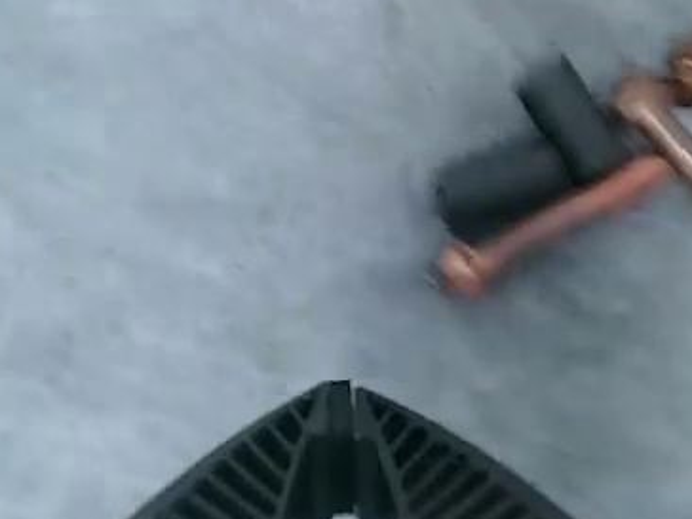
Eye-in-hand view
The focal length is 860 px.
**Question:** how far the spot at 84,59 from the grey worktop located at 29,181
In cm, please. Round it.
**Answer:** 4 centimetres

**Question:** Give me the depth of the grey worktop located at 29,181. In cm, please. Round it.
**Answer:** 25 centimetres

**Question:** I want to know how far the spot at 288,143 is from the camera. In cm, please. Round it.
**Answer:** 25 centimetres

